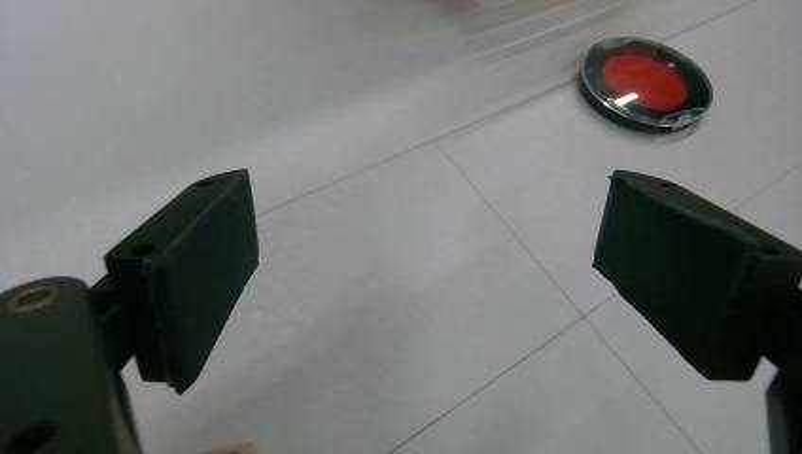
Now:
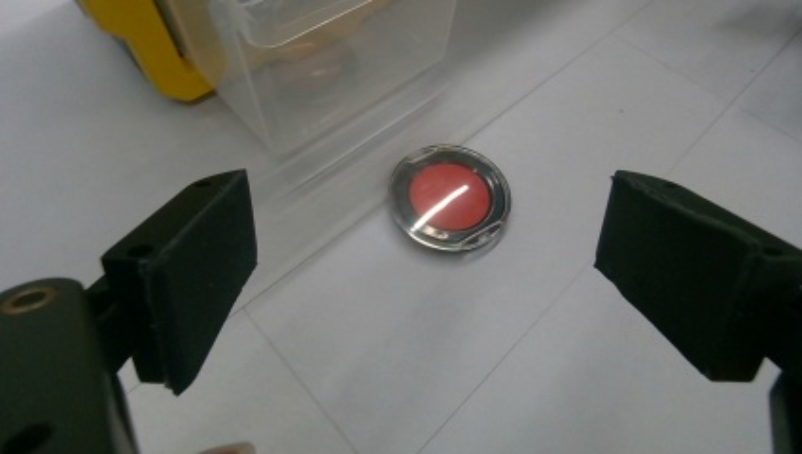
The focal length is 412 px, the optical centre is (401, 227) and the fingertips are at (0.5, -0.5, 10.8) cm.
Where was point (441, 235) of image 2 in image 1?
[636, 111]
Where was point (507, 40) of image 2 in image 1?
out of view
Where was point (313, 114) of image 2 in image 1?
out of view
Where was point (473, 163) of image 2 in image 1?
[671, 58]
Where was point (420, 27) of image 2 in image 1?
out of view
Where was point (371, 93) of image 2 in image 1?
out of view
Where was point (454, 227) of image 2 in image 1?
[650, 108]
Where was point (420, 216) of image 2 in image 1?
[614, 93]
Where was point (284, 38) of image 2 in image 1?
out of view
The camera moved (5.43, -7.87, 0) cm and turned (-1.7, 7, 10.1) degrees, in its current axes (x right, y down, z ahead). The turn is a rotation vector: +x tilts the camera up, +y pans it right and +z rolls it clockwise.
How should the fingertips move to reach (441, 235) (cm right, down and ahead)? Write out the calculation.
Same point in image 1: (636, 111)
Lens distortion: small
Corrected for the turn = (636, 111) rotated by (1.7, -7, -10.1) degrees = (552, 71)
Disparity in y = 71 - 235 = -164 px
Pixels from centre = 71 - 227 = -156 px
Depth = (focal length * move down - pixels from centre * move ahead) / disparity = (412 * (-7.87) - (-156) * 0) / (-164) = (-3242.44 - 0) / (-164) = -3242.44 / (-164) = 19.8 cm
Right of the camera = (x - centre x) * depth / focal length = (441 - 401) * 19.8 / 412 = 1.9 cm
Down from the camera = (y - centre y) * depth / focal length = (235 - 227) * 19.8 / 412 = 0.4 cm
Offset = (right, down, depth) - fingertips = (1.9, 0.4, 19.8) - (0.5, -0.5, 10.8) = (1.4, 0.9, 9.0) cm
Would closing now pinch that exact spot? no
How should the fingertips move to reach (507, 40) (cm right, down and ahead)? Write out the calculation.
Same point in image 1: out of view, so can't triangulate
Depth by eye ≈ 28.5 cm
Right of the camera = (x - centre x) * depth / focal length = (507 - 401) * 28.5 / 412 = 7.3 cm
Down from the camera = (y - centre y) * depth / focal length = (40 - 227) * 28.5 / 412 = -12.9 cm
Offset = (right, down, depth) - fingertips = (7.3, -12.9, 28.5) - (0.5, -0.5, 10.8) = (6.8, -12.4, 17.7) cm
Would closing now pinch that exact spot? no
